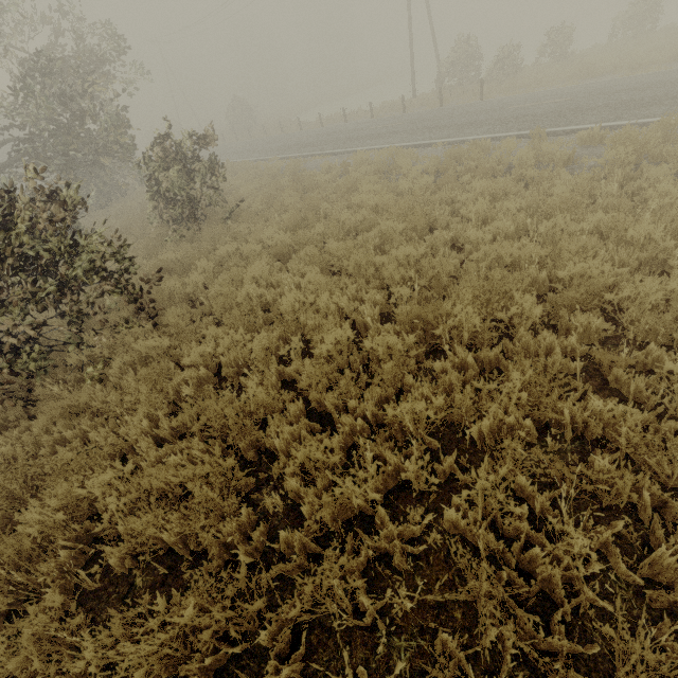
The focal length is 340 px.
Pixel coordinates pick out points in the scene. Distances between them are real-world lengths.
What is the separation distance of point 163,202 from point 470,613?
13370mm

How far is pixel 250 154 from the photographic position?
2297 cm

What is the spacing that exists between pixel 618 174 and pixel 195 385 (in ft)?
29.8

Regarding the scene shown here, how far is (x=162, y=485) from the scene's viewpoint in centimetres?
346

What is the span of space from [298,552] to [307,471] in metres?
0.91

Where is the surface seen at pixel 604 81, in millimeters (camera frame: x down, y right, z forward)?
(-10588, 10892, 13914)

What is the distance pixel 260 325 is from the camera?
5.77 m

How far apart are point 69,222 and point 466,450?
6974 millimetres

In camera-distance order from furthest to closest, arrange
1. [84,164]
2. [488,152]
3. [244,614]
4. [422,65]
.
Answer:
[422,65] → [84,164] → [488,152] → [244,614]

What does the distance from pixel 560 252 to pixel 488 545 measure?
431cm

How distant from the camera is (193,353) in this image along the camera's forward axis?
518 centimetres

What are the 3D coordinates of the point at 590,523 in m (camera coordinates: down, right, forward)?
(1.42, 1.93, 2.60)

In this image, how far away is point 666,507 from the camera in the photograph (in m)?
2.65

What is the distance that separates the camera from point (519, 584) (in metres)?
2.48

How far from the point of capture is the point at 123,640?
8.55 ft

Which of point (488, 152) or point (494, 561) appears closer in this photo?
point (494, 561)

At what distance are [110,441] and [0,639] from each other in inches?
85.7

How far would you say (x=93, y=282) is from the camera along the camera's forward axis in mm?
6539

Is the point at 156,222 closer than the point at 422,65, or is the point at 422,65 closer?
the point at 156,222

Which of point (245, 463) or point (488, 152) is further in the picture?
point (488, 152)

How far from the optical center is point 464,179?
8.75 metres

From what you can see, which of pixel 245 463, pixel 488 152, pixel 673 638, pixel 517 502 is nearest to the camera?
pixel 673 638

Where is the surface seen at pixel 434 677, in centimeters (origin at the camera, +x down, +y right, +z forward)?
(232, 66, 233)
